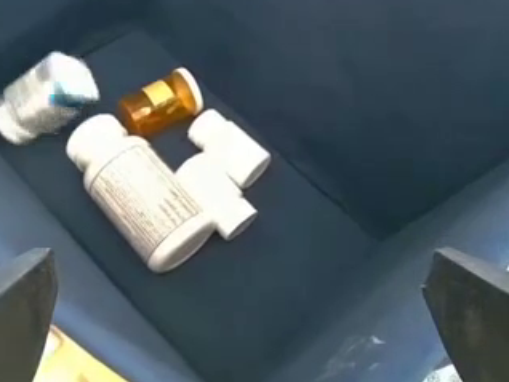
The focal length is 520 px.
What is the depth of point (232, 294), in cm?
43.5
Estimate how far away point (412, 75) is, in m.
0.36
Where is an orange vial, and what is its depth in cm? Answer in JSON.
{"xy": [160, 98], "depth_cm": 46.8}
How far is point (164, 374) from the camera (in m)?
0.20
